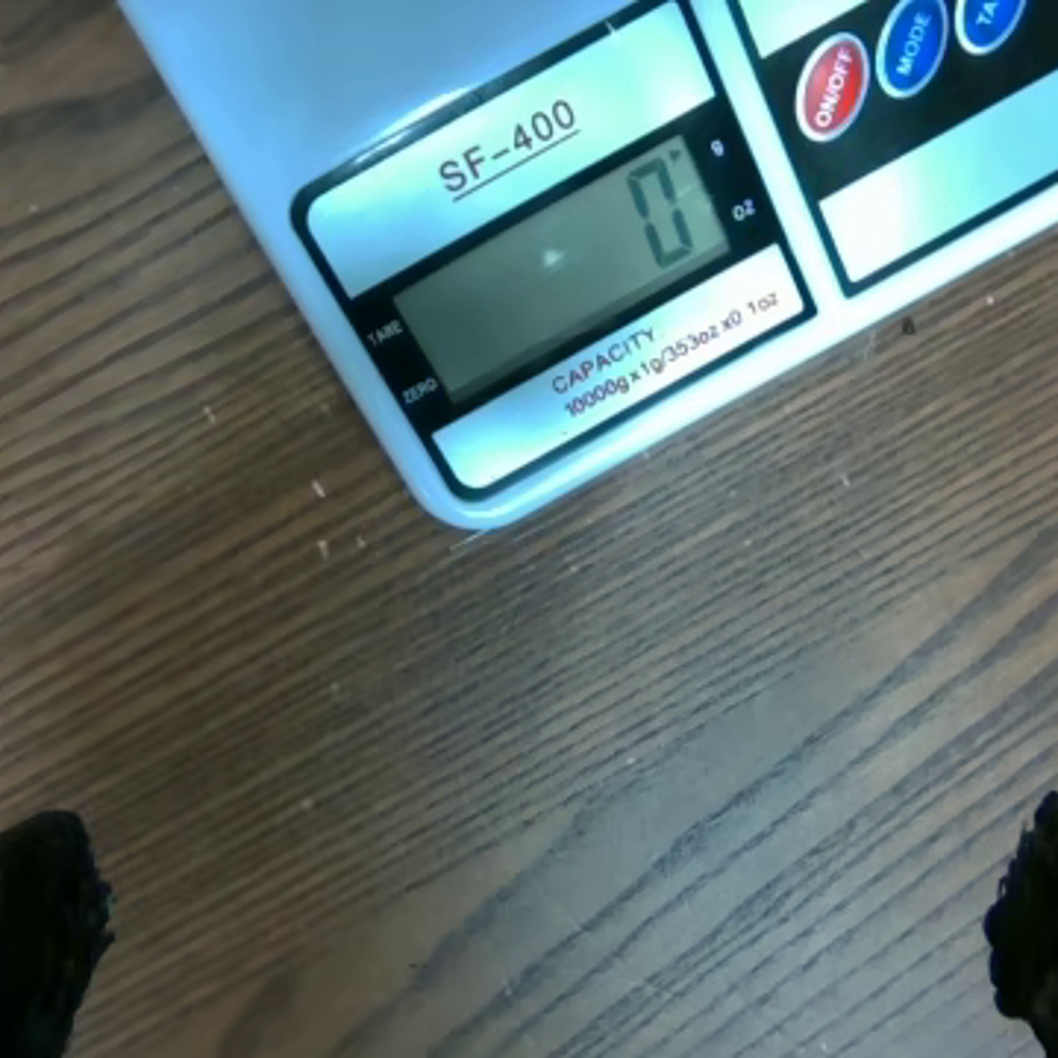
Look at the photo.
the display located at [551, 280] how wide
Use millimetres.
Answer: 20 millimetres
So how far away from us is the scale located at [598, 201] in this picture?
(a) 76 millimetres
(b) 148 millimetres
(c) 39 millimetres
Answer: b
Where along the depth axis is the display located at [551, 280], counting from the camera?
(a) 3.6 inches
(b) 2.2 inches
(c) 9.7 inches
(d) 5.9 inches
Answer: d
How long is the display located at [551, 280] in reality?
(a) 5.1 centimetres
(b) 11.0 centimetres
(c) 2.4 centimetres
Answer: a
